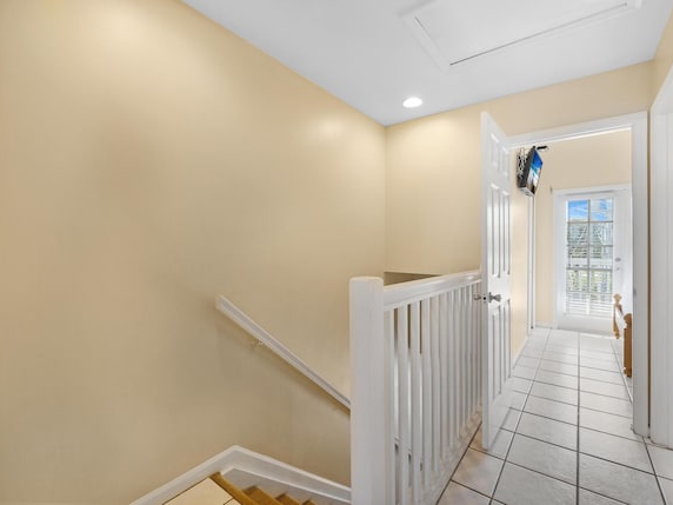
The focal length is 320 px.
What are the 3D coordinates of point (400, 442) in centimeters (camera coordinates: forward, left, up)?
(133, -27, -79)

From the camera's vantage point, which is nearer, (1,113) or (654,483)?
(1,113)

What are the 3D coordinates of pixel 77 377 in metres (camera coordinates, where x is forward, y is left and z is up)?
(1.35, 1.06, -0.51)

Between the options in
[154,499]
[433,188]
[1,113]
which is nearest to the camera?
[1,113]

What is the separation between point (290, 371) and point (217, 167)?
1.38m

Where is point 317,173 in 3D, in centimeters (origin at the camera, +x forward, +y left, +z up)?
(246, 14, 60)

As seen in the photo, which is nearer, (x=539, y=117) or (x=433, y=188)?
(x=539, y=117)

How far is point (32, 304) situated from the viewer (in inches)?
49.1

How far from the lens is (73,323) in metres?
1.34

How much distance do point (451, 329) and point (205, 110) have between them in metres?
1.82

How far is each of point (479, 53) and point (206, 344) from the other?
7.79 ft

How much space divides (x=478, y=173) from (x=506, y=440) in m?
1.97

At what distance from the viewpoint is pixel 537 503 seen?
156 cm

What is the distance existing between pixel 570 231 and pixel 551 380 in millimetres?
2828

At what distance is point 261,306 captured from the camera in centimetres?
205

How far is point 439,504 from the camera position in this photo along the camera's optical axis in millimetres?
1583

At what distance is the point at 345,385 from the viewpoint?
8.92ft

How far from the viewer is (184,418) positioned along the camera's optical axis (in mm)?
1671

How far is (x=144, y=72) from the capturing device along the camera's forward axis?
154 centimetres

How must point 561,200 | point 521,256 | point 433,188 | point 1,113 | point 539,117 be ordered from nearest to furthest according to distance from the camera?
point 1,113
point 539,117
point 433,188
point 521,256
point 561,200

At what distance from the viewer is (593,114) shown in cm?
219

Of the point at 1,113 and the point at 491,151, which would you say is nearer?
the point at 1,113

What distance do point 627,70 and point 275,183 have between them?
8.04ft
